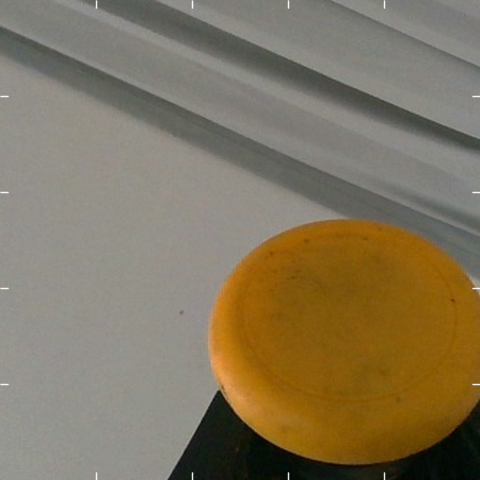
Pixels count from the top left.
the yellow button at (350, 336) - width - 33 mm.
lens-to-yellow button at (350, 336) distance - 70 mm.
